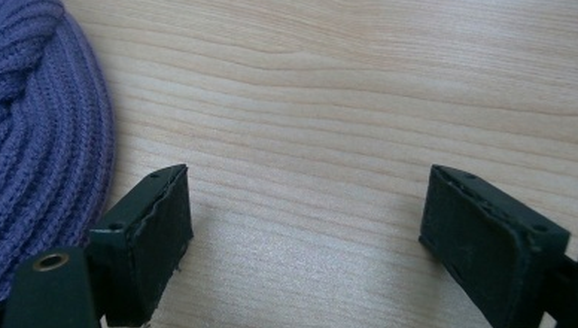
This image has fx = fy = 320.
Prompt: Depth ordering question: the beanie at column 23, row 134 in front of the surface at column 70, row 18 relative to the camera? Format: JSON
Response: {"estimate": true}

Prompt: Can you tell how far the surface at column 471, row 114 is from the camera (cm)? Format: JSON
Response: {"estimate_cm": 12.8}

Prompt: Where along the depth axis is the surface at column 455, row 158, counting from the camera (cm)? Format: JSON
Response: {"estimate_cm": 11.9}

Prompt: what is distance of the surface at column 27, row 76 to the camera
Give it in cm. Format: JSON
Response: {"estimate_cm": 11.3}

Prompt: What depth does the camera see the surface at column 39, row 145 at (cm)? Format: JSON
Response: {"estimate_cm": 10.1}

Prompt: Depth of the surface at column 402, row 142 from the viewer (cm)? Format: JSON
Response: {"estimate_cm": 12.1}

